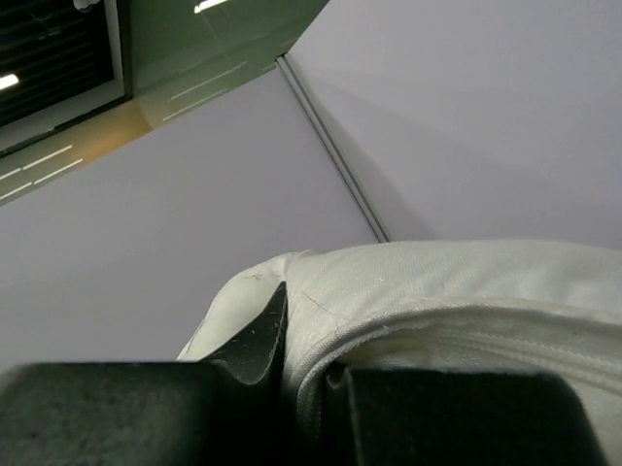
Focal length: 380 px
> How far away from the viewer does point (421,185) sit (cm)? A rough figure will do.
82
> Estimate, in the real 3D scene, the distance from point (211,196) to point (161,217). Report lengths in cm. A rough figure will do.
12
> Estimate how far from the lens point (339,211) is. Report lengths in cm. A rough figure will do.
102
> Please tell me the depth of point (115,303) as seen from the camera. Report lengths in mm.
807
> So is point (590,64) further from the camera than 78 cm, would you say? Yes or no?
no
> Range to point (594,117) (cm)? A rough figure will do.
49
